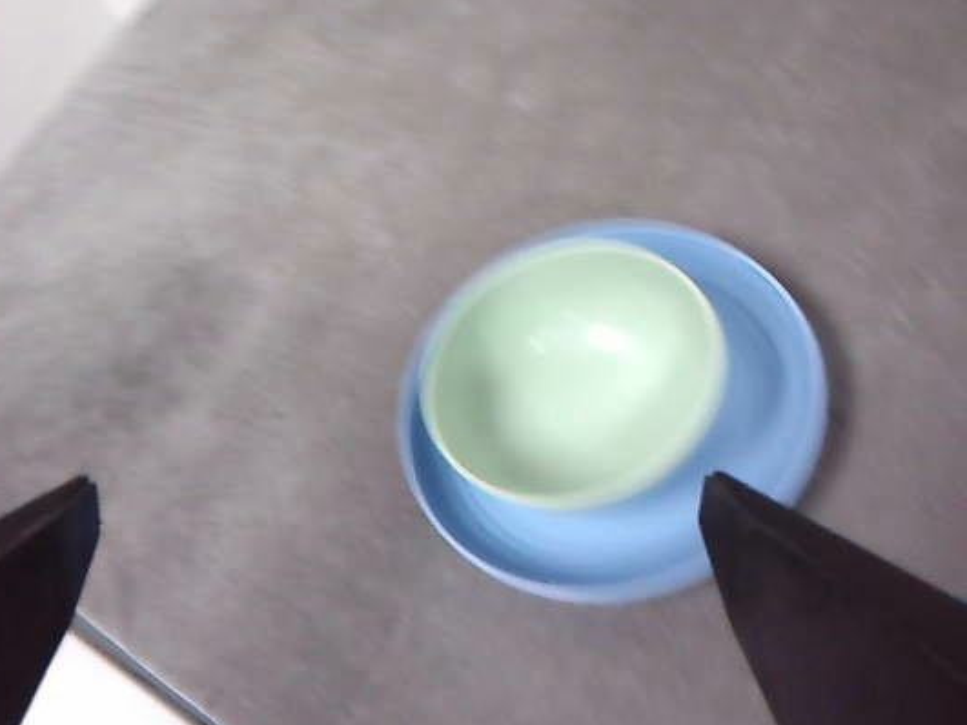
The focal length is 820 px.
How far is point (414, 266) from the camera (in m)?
0.517
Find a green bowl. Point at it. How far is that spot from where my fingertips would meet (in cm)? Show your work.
Where the fingertips would meet: at (405, 500), depth ~ 12.3 cm
Green bowl: at (572, 368), depth ~ 42.9 cm
Ahead = object depth - fingertip depth = 42.9 - 12.3 = 30.6 cm
Right of the fingertips ~ 9.0 cm
Down from the fingertips ~ 0.5 cm
Distance = sqrt(ahead**2 + right**2 + down**2) = sqrt(30.6**2 + 9.0**2 + 0.5**2) = 31.9 cm
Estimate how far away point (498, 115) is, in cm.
55.9
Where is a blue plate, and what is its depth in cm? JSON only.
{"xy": [629, 551], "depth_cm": 36.9}
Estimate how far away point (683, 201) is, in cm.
46.2
